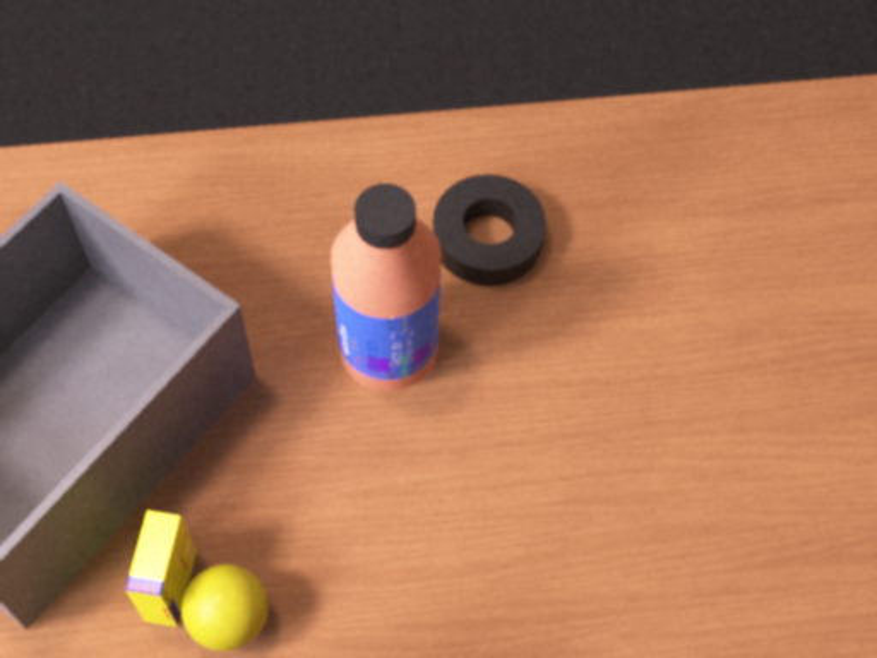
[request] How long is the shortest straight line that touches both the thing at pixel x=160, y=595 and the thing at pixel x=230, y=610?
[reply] 0.005 m
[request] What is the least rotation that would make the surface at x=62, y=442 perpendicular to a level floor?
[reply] 90°
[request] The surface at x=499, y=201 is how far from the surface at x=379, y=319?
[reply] 0.152 m
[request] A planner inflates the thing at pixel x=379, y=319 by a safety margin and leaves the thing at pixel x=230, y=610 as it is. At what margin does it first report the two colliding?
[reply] 0.129 m
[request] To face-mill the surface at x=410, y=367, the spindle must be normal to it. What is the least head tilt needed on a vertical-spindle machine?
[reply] 90°
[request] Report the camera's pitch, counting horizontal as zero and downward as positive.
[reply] 62°
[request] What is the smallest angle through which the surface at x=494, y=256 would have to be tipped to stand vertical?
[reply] 90°
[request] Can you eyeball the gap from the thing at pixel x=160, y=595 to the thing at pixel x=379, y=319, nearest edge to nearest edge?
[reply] 0.131 m
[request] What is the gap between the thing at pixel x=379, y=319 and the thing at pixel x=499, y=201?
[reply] 0.033 m
